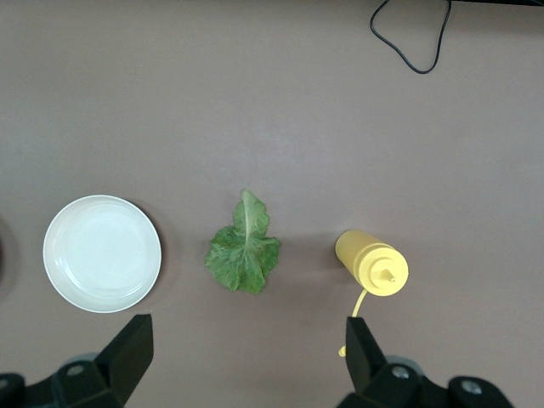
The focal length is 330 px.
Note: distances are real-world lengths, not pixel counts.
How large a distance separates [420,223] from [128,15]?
609 millimetres

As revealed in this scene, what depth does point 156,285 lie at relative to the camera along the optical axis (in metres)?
0.572

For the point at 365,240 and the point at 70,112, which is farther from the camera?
the point at 70,112

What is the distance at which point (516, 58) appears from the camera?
1.798 ft

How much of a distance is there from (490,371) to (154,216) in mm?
648

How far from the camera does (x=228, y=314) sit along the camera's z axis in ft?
1.880

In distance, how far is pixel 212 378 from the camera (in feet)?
1.897

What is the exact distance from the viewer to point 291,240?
1.858 ft

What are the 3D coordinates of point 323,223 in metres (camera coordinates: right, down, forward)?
(0.084, 0.032, 0.564)

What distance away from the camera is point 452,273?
0.566 meters

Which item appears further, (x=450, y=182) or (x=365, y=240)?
(x=450, y=182)

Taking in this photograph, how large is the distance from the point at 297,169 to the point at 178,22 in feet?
1.047

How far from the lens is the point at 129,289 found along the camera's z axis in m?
0.563

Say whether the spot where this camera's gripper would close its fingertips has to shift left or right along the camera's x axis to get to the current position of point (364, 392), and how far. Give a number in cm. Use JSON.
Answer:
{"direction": "right", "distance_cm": 3.7}

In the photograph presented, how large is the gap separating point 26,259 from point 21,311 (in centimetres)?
9.3

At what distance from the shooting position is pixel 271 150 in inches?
22.01

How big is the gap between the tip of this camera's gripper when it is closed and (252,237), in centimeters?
39.1

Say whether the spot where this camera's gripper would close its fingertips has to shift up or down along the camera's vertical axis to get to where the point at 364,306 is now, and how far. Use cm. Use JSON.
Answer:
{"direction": "down", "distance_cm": 11.6}

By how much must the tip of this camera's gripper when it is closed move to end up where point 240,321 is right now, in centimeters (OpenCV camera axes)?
(-4.8, 14.3, 41.0)

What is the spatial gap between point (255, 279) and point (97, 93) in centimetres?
41.5

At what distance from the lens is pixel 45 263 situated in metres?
0.544

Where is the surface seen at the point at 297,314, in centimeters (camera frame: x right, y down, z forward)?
(4.0, 18.9, 57.2)

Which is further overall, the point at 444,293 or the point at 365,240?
the point at 444,293

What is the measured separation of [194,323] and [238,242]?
166 mm

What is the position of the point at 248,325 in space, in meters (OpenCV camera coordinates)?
(-0.044, 0.209, 0.574)
